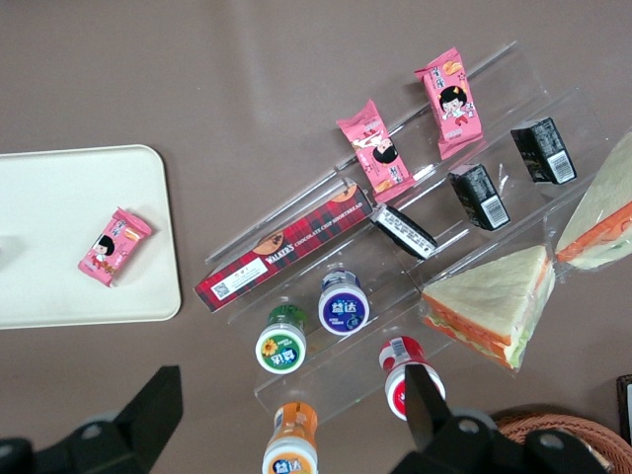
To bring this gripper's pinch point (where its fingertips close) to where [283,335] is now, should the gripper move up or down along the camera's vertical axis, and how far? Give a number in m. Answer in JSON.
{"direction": "down", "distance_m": 0.053}

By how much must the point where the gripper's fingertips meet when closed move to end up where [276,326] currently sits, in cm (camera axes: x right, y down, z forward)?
(-3.9, 4.5, 26.7)

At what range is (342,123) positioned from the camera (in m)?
0.483

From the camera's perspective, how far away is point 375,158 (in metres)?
0.481

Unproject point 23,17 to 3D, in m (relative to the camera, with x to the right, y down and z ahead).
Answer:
(-0.411, -0.305, 0.524)

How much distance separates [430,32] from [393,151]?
7.35 inches

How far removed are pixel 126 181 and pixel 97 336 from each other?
9.97 inches

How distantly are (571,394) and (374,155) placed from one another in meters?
0.502

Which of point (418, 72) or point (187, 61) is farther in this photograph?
point (187, 61)

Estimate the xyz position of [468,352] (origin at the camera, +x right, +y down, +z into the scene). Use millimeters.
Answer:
(232, 180, 594)

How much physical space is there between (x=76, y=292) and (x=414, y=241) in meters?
0.517

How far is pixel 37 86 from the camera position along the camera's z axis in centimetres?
53.8

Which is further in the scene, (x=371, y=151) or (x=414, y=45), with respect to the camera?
(x=414, y=45)

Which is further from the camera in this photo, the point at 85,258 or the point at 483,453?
the point at 85,258

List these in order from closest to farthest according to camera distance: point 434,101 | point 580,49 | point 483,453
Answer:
point 483,453 < point 434,101 < point 580,49

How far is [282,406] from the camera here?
462 mm

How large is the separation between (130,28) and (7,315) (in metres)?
0.480

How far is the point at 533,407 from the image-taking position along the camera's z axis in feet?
1.993

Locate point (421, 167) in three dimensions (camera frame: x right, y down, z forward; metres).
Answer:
(0.145, -0.101, 0.546)

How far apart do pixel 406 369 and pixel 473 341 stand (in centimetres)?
25.4

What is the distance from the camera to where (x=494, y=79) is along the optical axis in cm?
52.6

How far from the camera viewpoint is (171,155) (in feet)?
1.808

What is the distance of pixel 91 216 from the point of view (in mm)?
565

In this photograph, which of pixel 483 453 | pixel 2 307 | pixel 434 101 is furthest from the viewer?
pixel 2 307

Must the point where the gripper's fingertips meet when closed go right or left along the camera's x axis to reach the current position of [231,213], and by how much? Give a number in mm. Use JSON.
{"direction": "left", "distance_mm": 121}

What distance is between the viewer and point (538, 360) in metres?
0.594

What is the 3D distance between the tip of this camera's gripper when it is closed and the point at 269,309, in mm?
436
